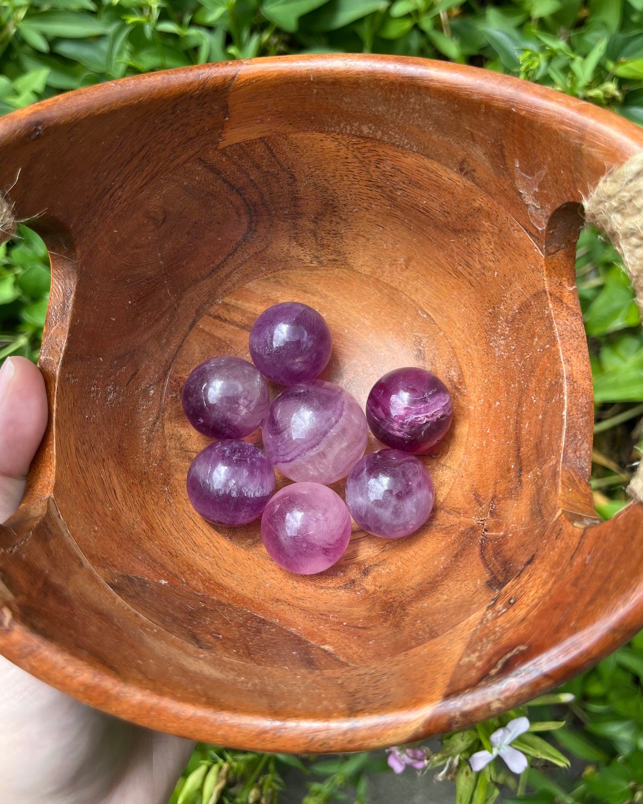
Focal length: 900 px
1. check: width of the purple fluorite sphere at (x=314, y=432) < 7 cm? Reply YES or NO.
YES
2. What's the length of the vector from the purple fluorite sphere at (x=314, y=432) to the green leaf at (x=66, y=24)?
It comes to 18.7 cm.
